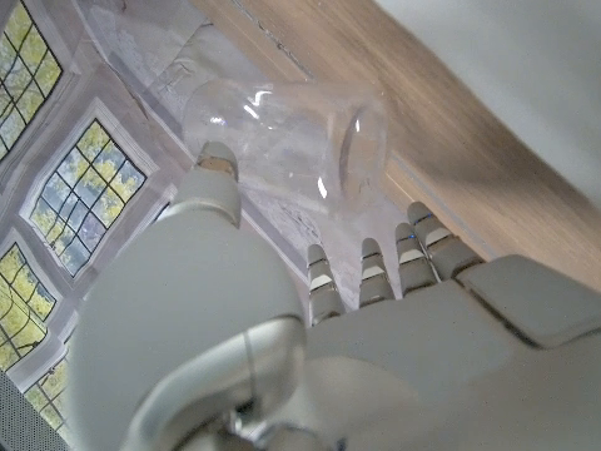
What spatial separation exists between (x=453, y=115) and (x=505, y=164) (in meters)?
0.030

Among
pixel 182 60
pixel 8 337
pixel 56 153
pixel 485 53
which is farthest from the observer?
pixel 8 337

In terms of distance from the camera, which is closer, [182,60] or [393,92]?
[393,92]

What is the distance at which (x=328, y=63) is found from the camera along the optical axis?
0.201m

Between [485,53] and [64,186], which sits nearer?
[485,53]

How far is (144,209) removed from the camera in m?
0.601

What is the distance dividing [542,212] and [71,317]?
834mm

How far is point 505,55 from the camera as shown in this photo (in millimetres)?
59

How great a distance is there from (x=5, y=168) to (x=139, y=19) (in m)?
0.425

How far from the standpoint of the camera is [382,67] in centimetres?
13.9

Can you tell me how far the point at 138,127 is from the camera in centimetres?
60.2

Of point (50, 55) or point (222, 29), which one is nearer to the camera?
point (222, 29)

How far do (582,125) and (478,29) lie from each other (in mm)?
30

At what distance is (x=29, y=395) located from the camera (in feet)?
2.317

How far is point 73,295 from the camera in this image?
65.6cm

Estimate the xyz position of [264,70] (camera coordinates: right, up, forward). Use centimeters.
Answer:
(-5.9, 24.4, 49.7)

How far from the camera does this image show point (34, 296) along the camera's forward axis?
689 mm

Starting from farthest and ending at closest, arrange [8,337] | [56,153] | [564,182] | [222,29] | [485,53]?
[8,337]
[56,153]
[222,29]
[564,182]
[485,53]

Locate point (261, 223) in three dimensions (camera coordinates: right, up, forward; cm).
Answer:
(-7.3, 0.3, 55.0)

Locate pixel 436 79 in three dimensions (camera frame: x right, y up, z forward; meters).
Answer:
(0.056, 0.055, 0.110)

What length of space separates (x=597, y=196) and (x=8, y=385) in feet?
3.432

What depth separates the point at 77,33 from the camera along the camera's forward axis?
62.8cm

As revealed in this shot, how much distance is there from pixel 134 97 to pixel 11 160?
1.053ft
